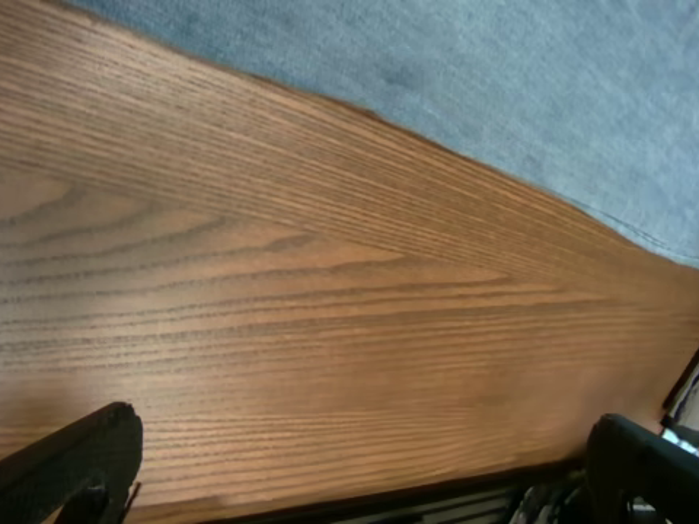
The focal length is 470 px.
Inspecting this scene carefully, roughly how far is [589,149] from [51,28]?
0.326 metres

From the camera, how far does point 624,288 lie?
1.485 ft

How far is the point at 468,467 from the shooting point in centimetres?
44.8

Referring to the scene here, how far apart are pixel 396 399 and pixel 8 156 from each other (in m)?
0.279

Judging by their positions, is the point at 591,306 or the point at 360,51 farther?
the point at 591,306

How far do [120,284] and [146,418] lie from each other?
83mm

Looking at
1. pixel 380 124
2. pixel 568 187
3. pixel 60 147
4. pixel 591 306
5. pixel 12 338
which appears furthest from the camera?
pixel 591 306

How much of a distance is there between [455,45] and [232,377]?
225mm

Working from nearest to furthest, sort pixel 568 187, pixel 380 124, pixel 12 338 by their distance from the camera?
pixel 12 338, pixel 380 124, pixel 568 187

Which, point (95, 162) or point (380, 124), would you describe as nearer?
point (95, 162)

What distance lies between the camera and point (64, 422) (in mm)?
241

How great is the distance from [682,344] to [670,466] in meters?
0.635

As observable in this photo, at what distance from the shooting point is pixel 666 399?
24.66 inches

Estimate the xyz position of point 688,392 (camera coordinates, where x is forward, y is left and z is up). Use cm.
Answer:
(61.8, -45.9, -17.7)

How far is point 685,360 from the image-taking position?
1.978 feet

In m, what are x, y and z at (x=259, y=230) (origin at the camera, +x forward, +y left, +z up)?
(0.248, 0.046, 0.016)

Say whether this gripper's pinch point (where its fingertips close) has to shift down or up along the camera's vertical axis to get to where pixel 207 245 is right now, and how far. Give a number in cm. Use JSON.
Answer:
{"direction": "up", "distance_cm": 4.2}

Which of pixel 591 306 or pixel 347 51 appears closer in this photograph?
pixel 347 51

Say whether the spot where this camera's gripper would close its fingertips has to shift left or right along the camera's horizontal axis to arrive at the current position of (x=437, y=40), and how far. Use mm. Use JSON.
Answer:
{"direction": "right", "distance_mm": 44}

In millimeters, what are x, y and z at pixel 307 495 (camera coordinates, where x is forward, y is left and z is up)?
(353, 31, -175)

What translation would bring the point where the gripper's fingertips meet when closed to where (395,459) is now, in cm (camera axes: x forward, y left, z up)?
(29.1, -3.5, -12.8)

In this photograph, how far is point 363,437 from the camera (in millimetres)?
355

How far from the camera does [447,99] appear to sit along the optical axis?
10.50 inches

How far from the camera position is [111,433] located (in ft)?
0.284

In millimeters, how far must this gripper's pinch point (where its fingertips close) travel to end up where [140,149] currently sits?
167

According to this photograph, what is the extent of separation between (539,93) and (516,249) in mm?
112

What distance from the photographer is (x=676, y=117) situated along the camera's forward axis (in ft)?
1.222
